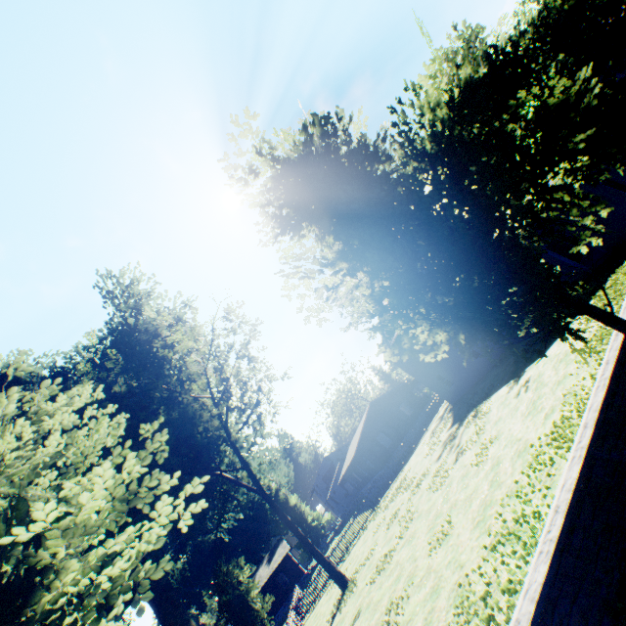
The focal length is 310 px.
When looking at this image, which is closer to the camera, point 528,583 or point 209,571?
point 528,583

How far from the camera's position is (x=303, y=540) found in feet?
63.4

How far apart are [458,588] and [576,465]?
483cm

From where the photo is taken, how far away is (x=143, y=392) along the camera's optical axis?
25.5 m

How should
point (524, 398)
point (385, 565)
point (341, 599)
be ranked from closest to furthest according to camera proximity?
point (524, 398) → point (385, 565) → point (341, 599)

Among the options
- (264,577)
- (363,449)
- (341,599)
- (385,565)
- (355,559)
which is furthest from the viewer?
(264,577)

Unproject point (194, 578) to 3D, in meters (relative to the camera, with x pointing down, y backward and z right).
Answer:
(41.60, -49.03, -18.62)

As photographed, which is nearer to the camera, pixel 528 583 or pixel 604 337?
pixel 528 583

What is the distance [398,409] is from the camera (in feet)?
131

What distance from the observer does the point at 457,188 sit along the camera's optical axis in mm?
4051

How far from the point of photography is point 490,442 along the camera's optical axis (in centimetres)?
1159

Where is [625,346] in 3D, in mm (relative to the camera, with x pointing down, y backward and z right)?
(633, -5875, 5866)

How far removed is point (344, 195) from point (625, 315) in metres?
6.57

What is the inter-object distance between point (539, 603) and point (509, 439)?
7647 mm

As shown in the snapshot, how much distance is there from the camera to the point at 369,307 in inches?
241

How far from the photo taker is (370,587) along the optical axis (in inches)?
544

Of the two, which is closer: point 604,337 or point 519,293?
point 519,293

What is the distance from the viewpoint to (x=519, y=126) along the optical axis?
13.9ft

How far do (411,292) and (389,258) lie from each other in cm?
97

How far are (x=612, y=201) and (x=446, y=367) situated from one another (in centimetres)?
1571

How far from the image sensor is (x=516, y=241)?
13.8ft

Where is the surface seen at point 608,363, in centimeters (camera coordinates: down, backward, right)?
(92, -571, 539)

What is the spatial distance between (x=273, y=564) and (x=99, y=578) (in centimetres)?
5307
